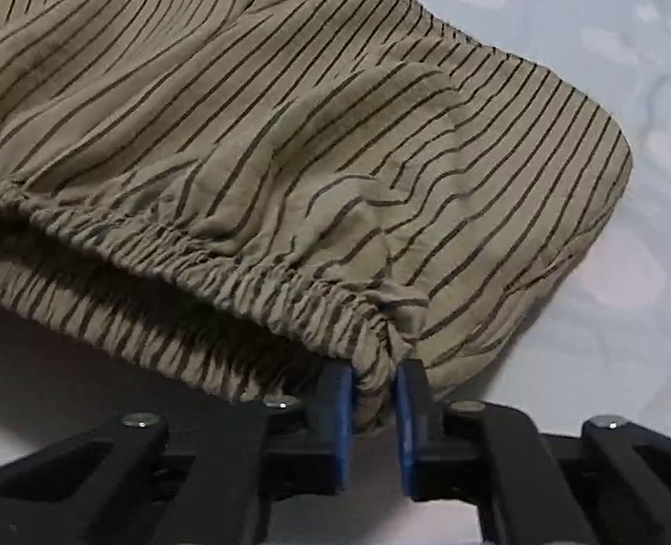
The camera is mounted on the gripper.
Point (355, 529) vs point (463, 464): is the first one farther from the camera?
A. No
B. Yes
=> B. Yes
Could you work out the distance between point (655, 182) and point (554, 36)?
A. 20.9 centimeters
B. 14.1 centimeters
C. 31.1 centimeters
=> A. 20.9 centimeters
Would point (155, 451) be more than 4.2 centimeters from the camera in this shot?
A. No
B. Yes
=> B. Yes
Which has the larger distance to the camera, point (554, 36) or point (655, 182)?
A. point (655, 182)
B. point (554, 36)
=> B. point (554, 36)
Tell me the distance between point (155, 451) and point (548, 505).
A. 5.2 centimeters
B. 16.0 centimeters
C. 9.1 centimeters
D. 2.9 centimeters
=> A. 5.2 centimeters
